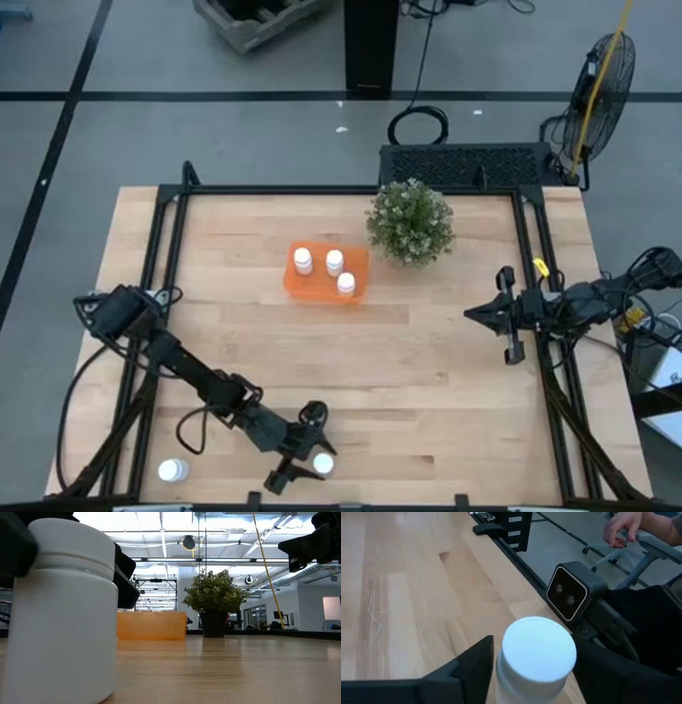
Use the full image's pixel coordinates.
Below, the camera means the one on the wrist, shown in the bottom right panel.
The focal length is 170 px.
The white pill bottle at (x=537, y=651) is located 3.0 cm from the end effector's fingertips.
